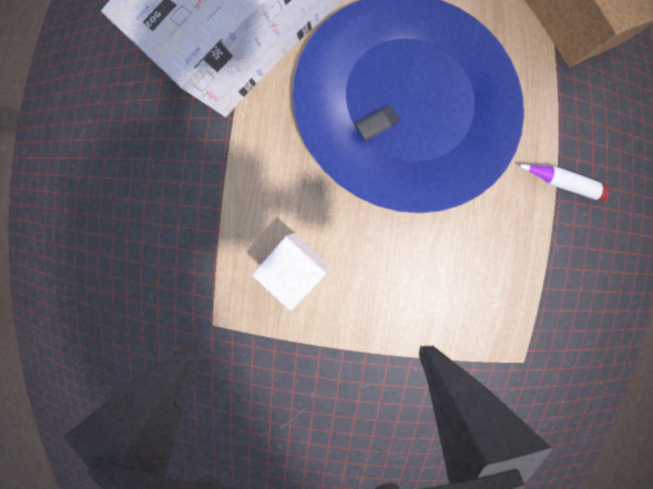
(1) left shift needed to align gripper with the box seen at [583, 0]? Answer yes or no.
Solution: No.
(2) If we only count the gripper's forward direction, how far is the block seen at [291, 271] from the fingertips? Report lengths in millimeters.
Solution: 119 millimeters.
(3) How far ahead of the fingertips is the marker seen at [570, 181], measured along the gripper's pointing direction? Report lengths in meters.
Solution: 0.138 meters.
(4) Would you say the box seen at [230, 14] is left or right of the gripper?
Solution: Left.
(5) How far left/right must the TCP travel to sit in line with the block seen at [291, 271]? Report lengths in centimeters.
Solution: Left 1.7 centimeters.
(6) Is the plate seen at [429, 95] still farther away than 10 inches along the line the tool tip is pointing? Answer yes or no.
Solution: No.
